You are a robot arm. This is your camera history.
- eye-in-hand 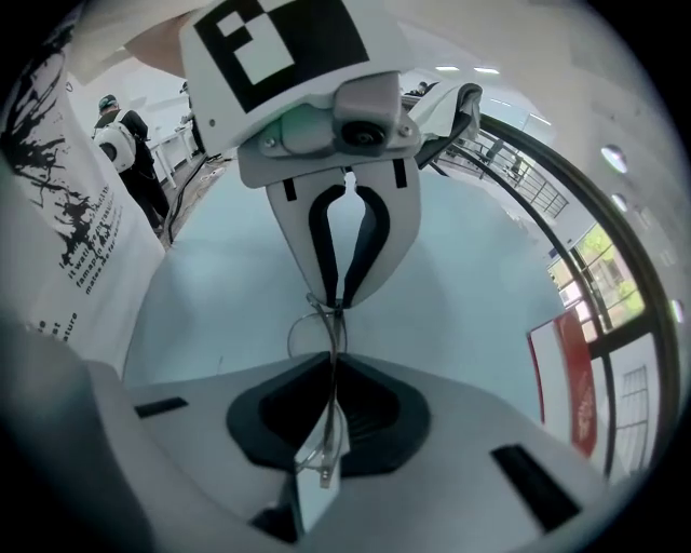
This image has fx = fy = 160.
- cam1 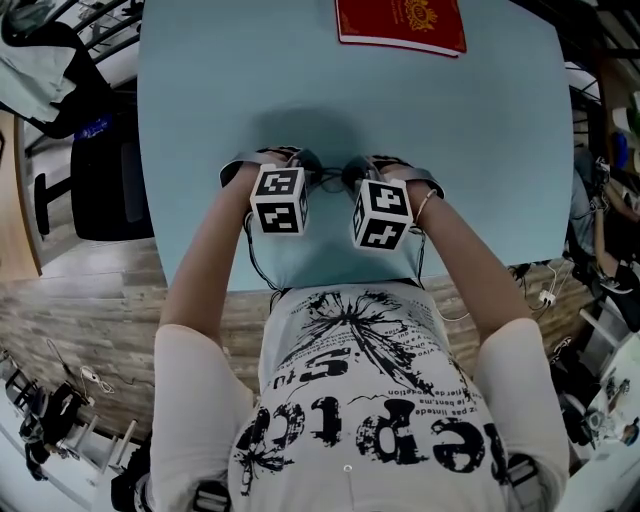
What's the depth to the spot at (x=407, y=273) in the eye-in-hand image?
19.6 centimetres
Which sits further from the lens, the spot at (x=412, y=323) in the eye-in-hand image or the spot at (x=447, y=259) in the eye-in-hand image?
the spot at (x=447, y=259) in the eye-in-hand image
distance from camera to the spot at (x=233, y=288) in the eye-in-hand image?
16.4 centimetres
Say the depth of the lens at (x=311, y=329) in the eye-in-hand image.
14.9 centimetres
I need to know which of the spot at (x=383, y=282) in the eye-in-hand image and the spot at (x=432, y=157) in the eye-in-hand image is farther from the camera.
the spot at (x=432, y=157) in the eye-in-hand image
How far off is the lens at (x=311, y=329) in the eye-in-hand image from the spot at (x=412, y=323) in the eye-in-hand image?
10.5 centimetres
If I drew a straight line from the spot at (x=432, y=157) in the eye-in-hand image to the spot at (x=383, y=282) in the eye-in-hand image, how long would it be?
67.3 centimetres
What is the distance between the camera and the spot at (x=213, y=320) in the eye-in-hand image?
14.2 centimetres
